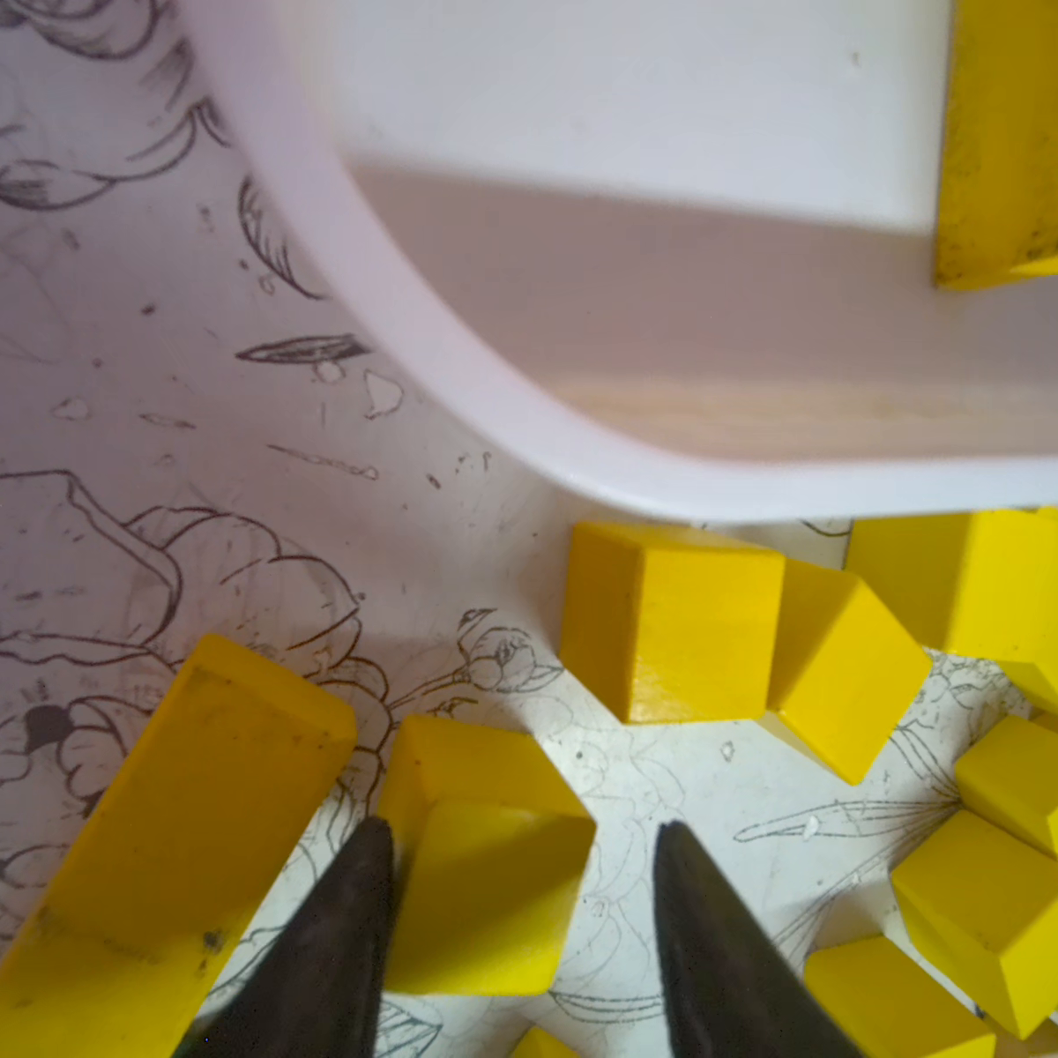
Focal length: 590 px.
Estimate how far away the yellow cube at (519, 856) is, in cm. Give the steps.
Real size ≈ 3.0 cm
Edges: (399, 855), (590, 858)
Apparent size = sqrt((590 - 399)^2 + (858 - 855)^2) = 191 px
Distance from the camera = focal length * real size / apparent size = 590 * 3.0 / 191 = 9.3 cm
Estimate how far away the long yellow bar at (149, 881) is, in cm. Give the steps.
Real size ≈ 2.9 cm
Edges: (77, 838), (241, 937)
Apparent size = sqrt((241 - 77)^2 + (937 - 838)^2) = 192 px
Distance from the camera = focal length * real size / apparent size = 590 * 2.9 / 192 = 8.9 cm
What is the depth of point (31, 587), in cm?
9.5
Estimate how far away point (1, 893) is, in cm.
9.9
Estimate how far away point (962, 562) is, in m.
0.121
